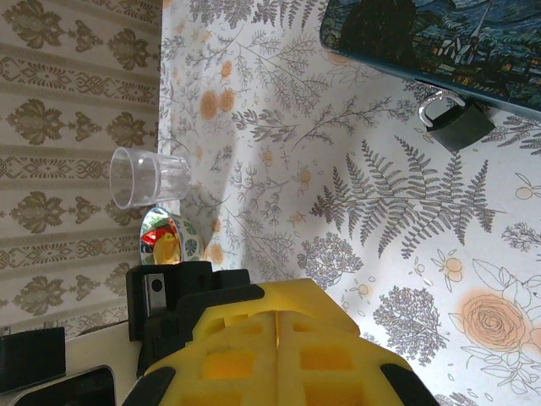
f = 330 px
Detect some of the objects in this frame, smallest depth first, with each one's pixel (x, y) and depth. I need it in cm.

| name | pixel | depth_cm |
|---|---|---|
| dark blue painted case | [487, 51] | 15.7 |
| black padlock | [463, 125] | 21.2 |
| clear plastic cup | [137, 178] | 42.5 |
| small patterned bowl | [191, 246] | 43.1 |

